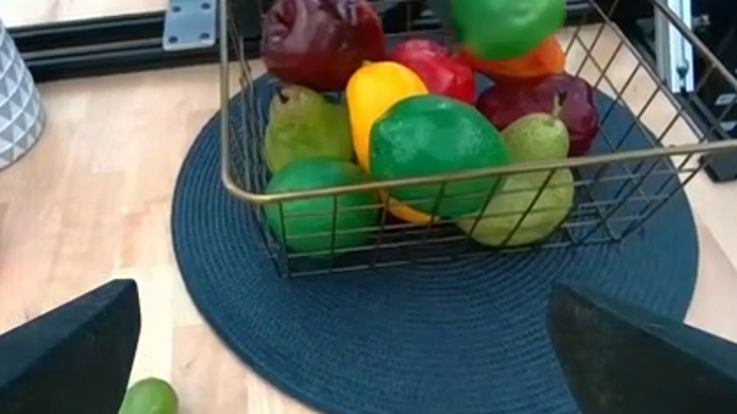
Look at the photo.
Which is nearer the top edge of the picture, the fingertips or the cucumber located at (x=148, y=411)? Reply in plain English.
The fingertips are nearer the top of the picture than the cucumber located at (x=148, y=411).
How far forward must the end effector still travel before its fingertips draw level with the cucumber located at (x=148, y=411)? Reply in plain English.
0.157 metres in the pointing direction.
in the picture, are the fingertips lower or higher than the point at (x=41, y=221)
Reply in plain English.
In the picture, the fingertips appear lower than the point at (x=41, y=221).
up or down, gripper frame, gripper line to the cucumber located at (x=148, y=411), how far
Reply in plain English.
You need 0.151 metres down.
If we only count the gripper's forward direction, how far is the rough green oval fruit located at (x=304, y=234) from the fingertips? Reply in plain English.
About 0.217 metres along the axis.
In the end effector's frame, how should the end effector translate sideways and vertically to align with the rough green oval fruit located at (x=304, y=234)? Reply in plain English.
It's 0.003 metres left and 0.071 metres down.
